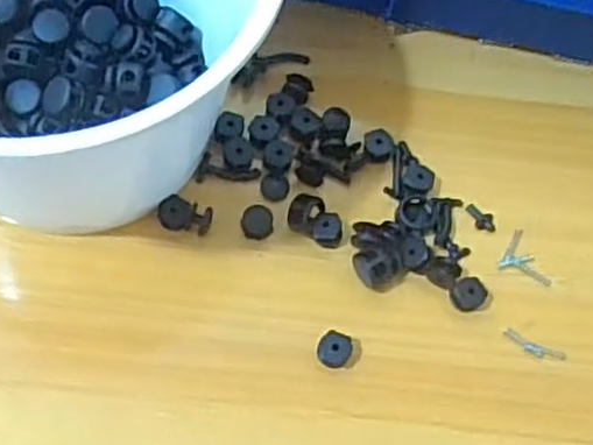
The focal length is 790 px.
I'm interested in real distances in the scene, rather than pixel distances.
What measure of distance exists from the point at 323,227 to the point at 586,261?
11.9 centimetres

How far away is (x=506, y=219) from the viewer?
35.9 cm

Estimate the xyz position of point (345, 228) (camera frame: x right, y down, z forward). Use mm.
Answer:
(21, 3, 343)

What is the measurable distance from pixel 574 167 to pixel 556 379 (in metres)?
0.10

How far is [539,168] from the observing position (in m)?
0.37

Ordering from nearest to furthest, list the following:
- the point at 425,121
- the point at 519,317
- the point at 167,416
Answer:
1. the point at 167,416
2. the point at 519,317
3. the point at 425,121

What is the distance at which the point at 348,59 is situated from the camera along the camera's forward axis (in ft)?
1.27

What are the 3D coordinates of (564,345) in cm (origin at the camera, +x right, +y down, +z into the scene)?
(11.3, 5.2, 33.9)

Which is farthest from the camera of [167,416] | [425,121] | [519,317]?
[425,121]

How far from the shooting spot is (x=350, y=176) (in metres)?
0.36

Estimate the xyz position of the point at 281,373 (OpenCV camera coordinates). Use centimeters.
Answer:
(-0.6, 6.1, 32.1)

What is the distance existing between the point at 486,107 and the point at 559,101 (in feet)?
0.12

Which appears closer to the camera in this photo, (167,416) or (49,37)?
(167,416)

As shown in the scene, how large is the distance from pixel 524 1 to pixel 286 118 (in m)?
0.14

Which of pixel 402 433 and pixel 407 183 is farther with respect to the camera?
pixel 407 183

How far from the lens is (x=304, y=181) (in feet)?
1.16

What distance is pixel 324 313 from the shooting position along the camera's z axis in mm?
333

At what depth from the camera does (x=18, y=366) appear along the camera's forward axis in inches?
12.24

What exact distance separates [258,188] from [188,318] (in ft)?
0.22

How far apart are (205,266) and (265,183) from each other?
4.7cm

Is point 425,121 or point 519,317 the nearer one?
point 519,317

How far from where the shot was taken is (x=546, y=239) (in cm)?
35.9

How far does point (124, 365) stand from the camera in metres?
0.32
